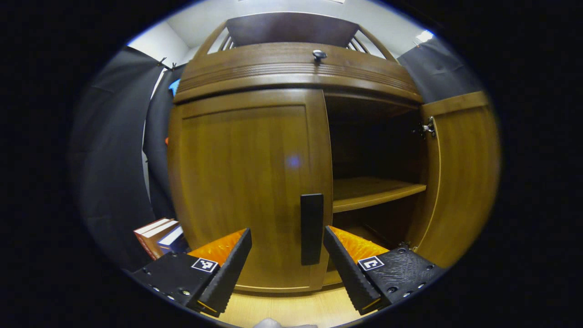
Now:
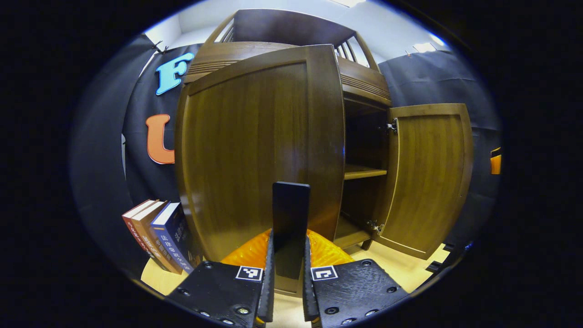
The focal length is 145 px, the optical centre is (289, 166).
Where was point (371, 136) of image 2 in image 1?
[406, 143]
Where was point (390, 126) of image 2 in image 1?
[426, 128]
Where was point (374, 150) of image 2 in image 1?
[411, 160]
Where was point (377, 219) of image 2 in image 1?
[410, 242]
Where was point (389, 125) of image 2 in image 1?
[425, 126]
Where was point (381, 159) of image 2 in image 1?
[420, 171]
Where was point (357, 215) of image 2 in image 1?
[391, 235]
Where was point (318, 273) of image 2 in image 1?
on the gripper
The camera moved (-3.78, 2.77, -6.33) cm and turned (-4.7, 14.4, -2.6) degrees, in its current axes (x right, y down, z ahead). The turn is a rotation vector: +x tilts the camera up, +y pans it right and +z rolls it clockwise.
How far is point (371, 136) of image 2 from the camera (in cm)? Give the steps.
In image 1: (406, 143)
Lens distortion: too large to triangulate
Depth by eye ≈ 41.9 cm
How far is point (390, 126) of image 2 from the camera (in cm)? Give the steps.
In image 1: (426, 128)
Lens distortion: too large to triangulate
Depth by eye ≈ 32.8 cm
